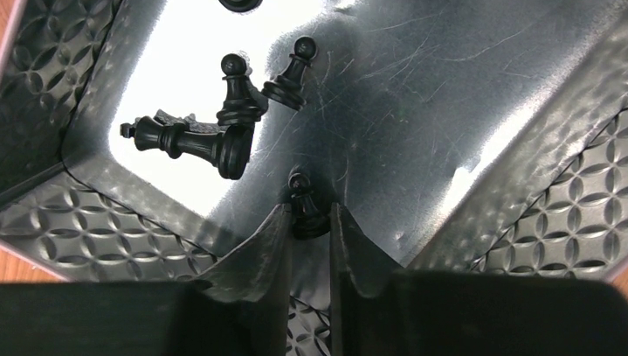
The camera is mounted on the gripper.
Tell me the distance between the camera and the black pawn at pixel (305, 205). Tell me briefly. Close to 0.148 m.
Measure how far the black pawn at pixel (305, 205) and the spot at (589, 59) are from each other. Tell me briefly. My estimate is 0.115 m.
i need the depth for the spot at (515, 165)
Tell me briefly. Its depth is about 0.147 m.
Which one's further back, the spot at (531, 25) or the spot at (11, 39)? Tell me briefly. That would be the spot at (531, 25).
